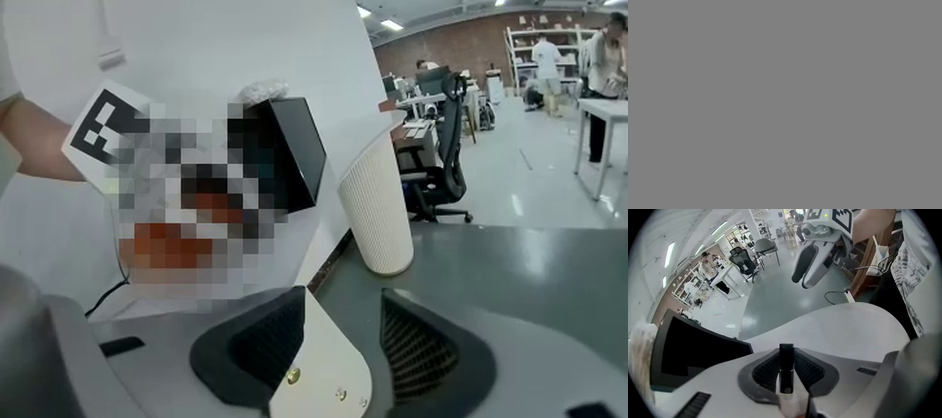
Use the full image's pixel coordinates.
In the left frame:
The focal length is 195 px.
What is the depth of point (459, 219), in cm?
144.1
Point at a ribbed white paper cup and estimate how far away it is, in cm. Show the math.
Pixel: (378, 198)
Edges: (345, 213), (404, 200)
Size in pixels = √((404 − 345)² + (213 − 200)²) = 60 px
Real size ≈ 25.8 cm
Depth = focal length × real size ÷ size in pixels = 195 × 25.8 ÷ 60 = 83.8 cm
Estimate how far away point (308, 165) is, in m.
0.291
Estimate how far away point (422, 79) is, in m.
2.993
